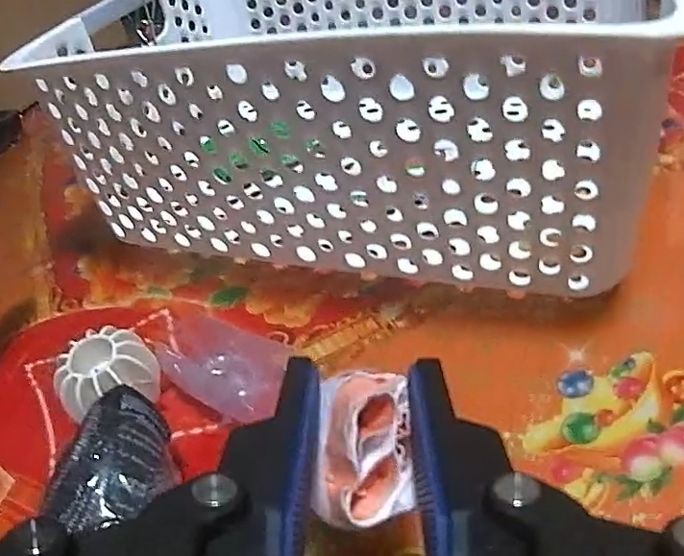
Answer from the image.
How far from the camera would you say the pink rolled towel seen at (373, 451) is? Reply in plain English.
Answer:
From where the picture was taken, the pink rolled towel seen at (373, 451) is about 110 millimeters away.
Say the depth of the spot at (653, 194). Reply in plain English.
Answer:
The spot at (653, 194) appears at a camera distance of 286 millimeters.
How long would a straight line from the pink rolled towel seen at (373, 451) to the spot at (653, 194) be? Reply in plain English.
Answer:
In the real scene, the pink rolled towel seen at (373, 451) and the spot at (653, 194) are separated by 252 millimeters, point to point.
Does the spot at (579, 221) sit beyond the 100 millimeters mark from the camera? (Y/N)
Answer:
Y
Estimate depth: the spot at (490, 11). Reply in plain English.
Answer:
The spot at (490, 11) has a depth from the camera of 343 millimeters.
